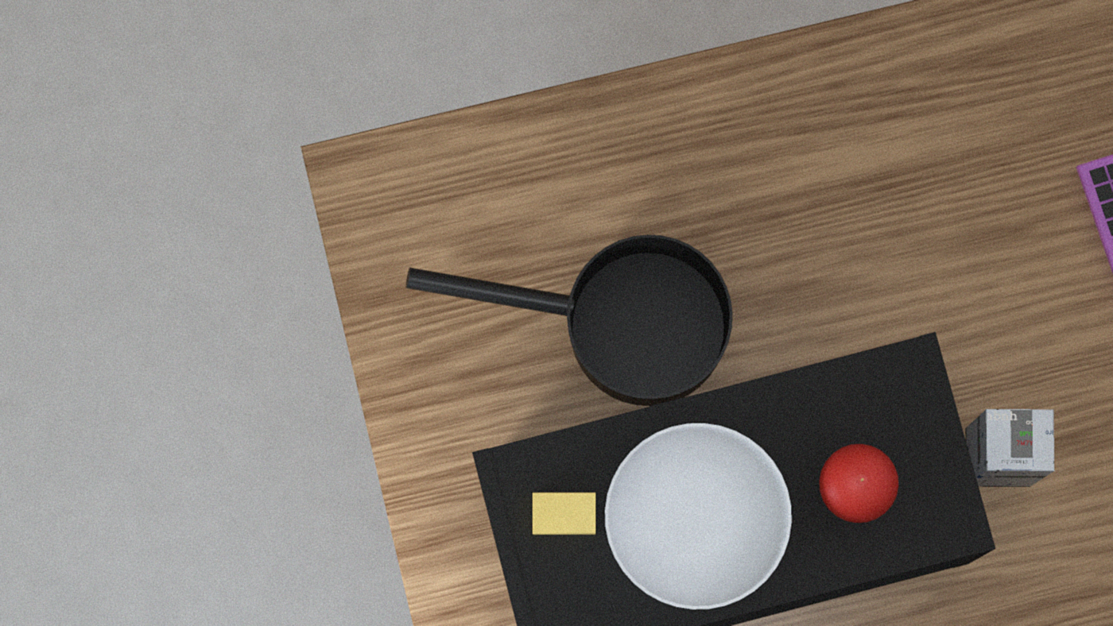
Looking through the camera, the surface at (1073, 540) is about 3.66 meters away.
The bowl at (698, 515) appears at a camera distance of 3.41 meters.
Along the camera's viewing axis, the block at (564, 513) is 3.40 meters out.
The distance from the box at (1011, 446) to the pot at (627, 315) is 0.45 meters.
Along the camera's viewing axis, the pot at (627, 315) is 3.69 meters out.
When the surface at (97, 222) and the box at (1011, 446) are compared by camera distance, the farther is the surface at (97, 222).
Between the surface at (1002, 399) and the block at (564, 513), the distance is 0.55 meters.
